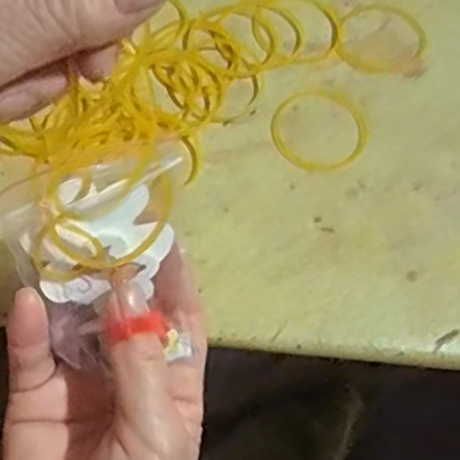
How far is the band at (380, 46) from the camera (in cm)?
37.4
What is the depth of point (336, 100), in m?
0.347
